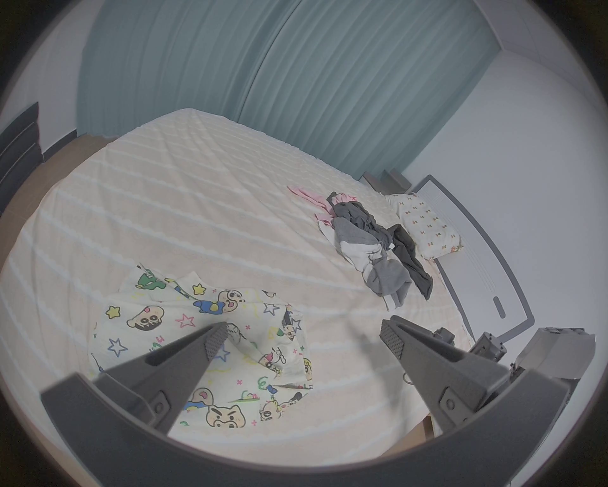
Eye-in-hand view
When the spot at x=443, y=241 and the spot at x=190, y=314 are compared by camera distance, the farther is the spot at x=443, y=241.
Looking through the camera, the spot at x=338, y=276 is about 443 millimeters away.
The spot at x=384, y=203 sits 1204 millimeters from the camera.
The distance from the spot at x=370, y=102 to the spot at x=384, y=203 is 855 millimeters.
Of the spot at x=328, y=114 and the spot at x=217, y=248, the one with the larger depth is the spot at x=328, y=114.
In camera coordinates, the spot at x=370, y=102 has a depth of 1018 millimeters.
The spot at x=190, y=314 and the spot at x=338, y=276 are 360 millimeters apart.
